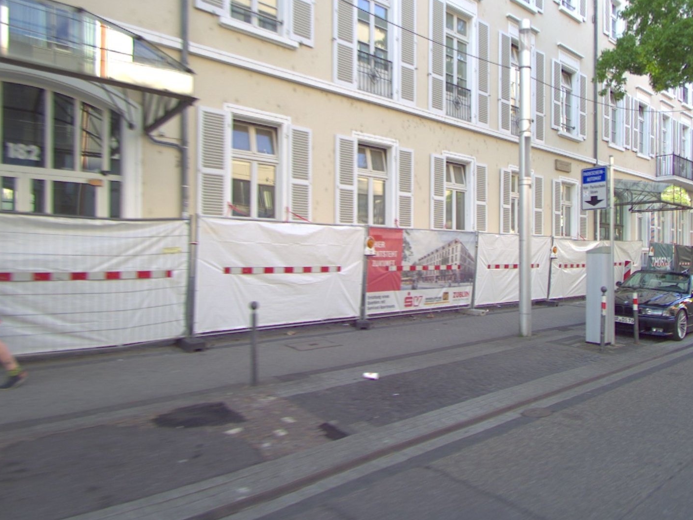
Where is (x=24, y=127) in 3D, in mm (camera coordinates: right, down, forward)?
(-7709, -3065, 12188)

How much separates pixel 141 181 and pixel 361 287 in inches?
190

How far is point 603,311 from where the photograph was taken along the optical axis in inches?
312

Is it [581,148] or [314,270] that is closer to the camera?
[314,270]

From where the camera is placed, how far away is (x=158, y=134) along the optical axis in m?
8.24

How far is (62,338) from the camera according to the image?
22.2ft

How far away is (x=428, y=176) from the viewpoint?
1206 cm

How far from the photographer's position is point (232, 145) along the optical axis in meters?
9.21

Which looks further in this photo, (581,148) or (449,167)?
(581,148)

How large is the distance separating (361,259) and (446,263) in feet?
7.00

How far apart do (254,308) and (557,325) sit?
717 cm

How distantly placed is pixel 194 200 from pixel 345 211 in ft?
10.5

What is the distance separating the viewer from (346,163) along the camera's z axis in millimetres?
10477

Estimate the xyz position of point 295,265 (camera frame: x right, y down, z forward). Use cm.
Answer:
(-89, 9, 875)

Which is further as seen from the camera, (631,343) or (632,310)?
(632,310)

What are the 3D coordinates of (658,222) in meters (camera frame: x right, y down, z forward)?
(13.83, -1.58, 20.52)

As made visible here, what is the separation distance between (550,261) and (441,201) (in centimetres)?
545

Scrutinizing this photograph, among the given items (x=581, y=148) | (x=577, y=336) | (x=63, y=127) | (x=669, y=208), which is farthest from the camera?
(x=669, y=208)

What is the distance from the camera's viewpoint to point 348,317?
10.4 metres

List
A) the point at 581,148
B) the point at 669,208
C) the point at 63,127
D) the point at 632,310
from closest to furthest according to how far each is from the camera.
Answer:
1. the point at 632,310
2. the point at 63,127
3. the point at 581,148
4. the point at 669,208

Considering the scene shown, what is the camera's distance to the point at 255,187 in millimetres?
9471

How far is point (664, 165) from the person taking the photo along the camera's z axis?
68.9ft

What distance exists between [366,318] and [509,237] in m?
4.73
